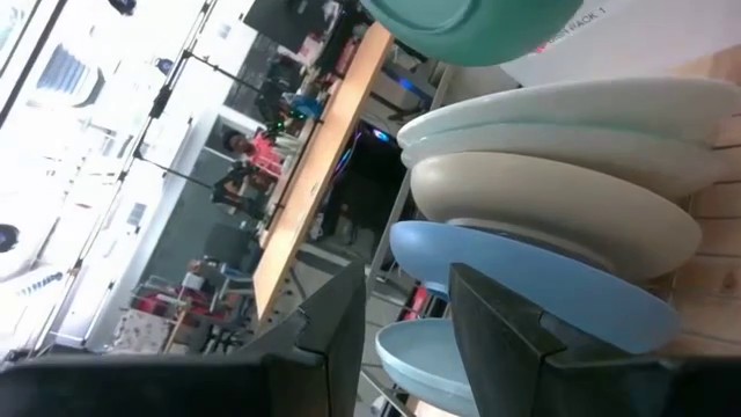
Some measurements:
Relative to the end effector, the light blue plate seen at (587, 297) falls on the right.
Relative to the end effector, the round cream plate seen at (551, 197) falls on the right.
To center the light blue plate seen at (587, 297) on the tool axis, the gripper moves 9.8 cm right and 4.9 cm down.
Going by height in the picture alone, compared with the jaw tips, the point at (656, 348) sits lower.
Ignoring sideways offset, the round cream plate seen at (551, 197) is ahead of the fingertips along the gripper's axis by 10.0 cm.
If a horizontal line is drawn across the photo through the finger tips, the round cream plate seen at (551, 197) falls above it.
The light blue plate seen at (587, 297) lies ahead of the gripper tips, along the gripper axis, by 6.6 cm.
